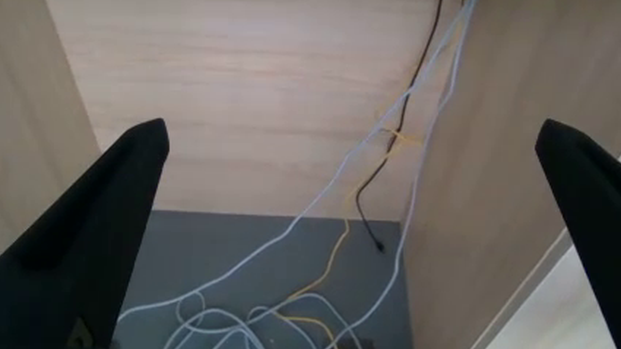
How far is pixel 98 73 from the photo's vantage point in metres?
0.85

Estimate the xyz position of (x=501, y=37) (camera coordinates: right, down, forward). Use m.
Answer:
(0.255, -0.181, 0.630)

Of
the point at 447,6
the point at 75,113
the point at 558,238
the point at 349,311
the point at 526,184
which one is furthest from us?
the point at 349,311

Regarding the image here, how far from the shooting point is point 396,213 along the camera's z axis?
110.7 cm

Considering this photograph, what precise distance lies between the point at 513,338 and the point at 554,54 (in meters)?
0.35

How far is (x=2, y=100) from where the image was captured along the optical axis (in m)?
0.67

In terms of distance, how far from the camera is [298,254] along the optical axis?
108.2cm

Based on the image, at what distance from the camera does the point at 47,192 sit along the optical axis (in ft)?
2.65

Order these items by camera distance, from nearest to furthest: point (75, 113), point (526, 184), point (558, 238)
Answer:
point (558, 238), point (526, 184), point (75, 113)

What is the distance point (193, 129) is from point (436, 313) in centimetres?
56.0

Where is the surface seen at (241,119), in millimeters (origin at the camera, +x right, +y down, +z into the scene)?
(-127, -103, 924)

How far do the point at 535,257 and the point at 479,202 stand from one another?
0.533 feet

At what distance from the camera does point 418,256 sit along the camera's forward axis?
37.82 inches

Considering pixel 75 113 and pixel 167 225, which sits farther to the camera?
pixel 167 225

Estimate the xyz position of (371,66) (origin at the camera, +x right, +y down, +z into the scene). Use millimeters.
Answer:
(109, -184, 830)

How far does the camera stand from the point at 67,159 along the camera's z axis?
2.814 ft

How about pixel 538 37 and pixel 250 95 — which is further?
pixel 250 95

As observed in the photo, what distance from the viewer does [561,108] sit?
48.9cm

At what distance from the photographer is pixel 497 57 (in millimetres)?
638

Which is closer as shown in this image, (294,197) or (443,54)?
(443,54)

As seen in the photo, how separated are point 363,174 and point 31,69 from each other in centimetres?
62.8

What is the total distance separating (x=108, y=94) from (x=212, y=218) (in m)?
0.38

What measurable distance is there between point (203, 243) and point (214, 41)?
19.08 inches
